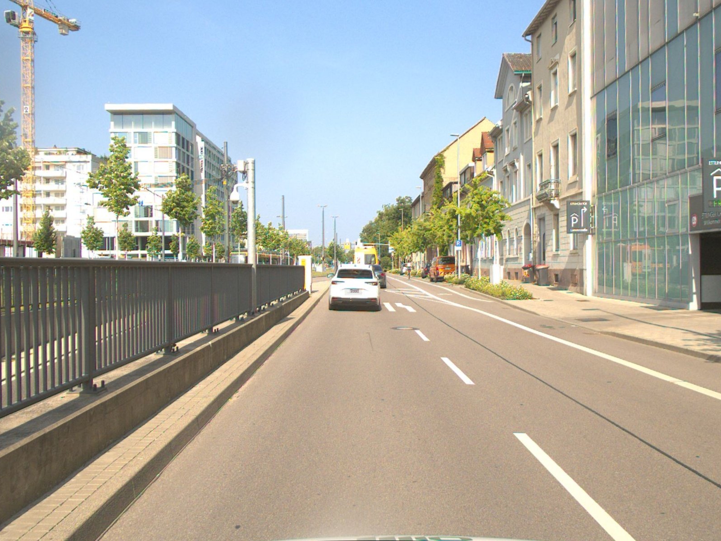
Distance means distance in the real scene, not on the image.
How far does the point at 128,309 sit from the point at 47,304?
1773 millimetres

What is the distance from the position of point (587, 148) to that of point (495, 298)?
27.1 ft

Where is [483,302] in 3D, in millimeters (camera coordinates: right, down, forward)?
(5529, 1353, 32550)

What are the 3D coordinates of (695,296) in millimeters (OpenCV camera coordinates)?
(11444, 844, 24635)

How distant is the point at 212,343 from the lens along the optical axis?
9.57 m

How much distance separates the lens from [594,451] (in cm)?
627

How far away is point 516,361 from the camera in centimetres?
1267

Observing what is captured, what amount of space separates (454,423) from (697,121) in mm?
20380

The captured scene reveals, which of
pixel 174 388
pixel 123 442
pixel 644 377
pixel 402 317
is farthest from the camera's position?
pixel 402 317

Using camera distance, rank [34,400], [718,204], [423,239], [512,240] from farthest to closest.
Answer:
[423,239] > [512,240] > [718,204] > [34,400]

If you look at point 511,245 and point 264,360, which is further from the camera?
point 511,245

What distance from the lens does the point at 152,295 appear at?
7409 mm

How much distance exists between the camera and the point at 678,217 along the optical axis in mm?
25411

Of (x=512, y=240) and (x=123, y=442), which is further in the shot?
(x=512, y=240)

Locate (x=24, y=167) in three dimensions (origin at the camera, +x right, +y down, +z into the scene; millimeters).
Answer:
(-8335, -2425, 18195)

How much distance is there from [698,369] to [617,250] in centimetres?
2043

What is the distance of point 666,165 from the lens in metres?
26.3

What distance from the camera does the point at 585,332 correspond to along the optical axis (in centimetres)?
1937

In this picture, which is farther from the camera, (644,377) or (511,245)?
(511,245)

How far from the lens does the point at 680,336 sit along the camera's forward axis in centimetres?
1637

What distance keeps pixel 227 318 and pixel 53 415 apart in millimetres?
7007

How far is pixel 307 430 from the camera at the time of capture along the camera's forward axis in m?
7.00

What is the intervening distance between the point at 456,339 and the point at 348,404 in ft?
27.2
